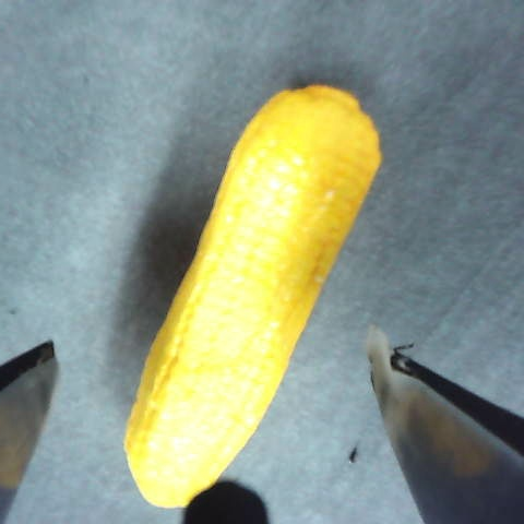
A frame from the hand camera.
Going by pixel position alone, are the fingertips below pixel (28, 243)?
Yes.
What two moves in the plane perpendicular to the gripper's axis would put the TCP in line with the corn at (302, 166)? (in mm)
It's 23 mm to the right and 48 mm up in the gripper's frame.
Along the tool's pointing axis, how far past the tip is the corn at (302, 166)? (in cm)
Close to 1.6 cm.
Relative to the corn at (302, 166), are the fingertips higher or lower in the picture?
The fingertips are lower in the picture.
